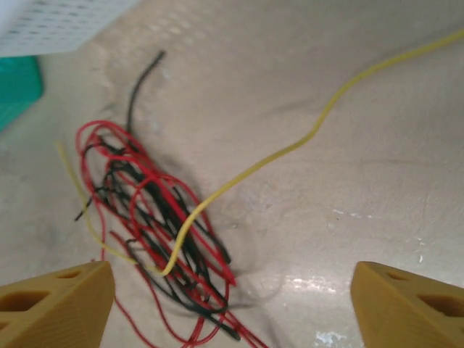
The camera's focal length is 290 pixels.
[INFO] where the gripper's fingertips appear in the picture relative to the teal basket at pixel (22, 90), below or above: below
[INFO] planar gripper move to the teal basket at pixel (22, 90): 22.7 centimeters to the left; 1.4 centimeters up
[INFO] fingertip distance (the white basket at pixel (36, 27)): 21.8 centimeters
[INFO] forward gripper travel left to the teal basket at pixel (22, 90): 24.0 centimeters
